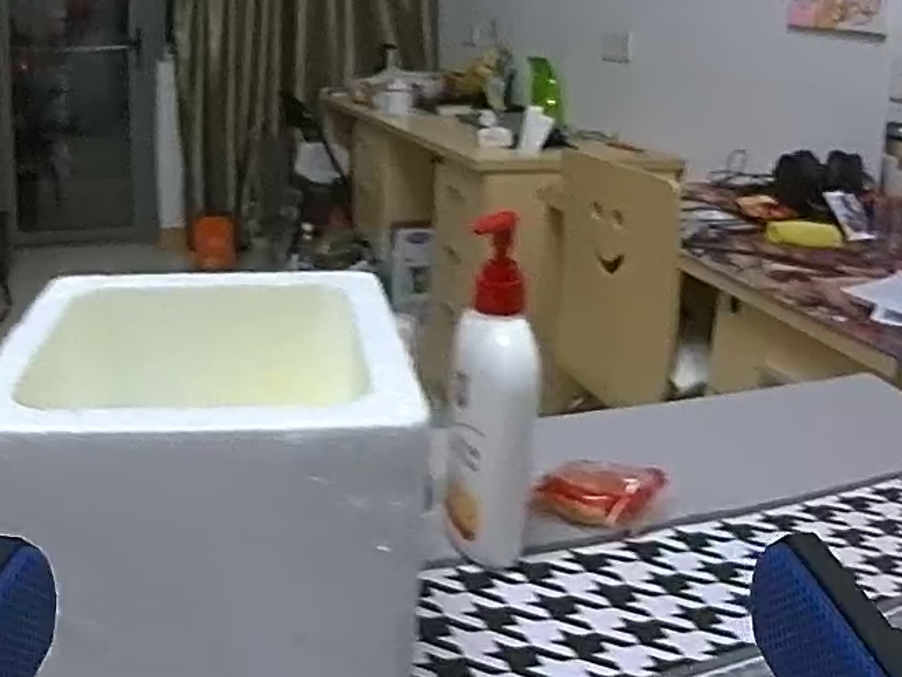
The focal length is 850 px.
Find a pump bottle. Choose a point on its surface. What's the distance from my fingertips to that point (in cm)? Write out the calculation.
Where the fingertips would meet: at (399, 514), depth: about 13.1 cm
Pump bottle: at (493, 437), depth: about 44.1 cm
Forward = object depth - fingertip depth = 44.1 - 13.1 = 31.0 cm
Right of the fingertips: about 4.9 cm
Down from the fingertips: about 4.1 cm
Distance = sqrt(forward^2 + right^2 + down^2) = sqrt(31.0^2 + 4.9^2 + 4.1^2) = 31.7 cm
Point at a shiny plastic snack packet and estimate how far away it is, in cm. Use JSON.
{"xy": [600, 490], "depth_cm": 50.8}
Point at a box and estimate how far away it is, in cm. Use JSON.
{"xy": [195, 492], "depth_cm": 28.5}
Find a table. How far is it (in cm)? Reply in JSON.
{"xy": [737, 430], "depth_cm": 63.3}
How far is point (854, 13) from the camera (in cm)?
145.2
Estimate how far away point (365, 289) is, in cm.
43.0
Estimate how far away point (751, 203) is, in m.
1.40
